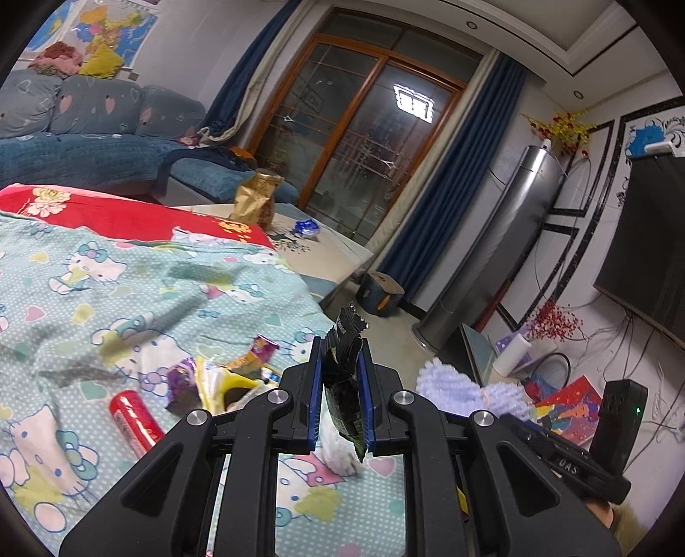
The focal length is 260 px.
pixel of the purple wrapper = (182, 381)
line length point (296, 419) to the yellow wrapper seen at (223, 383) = 18 centimeters
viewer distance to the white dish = not visible
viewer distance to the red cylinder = 14 centimeters
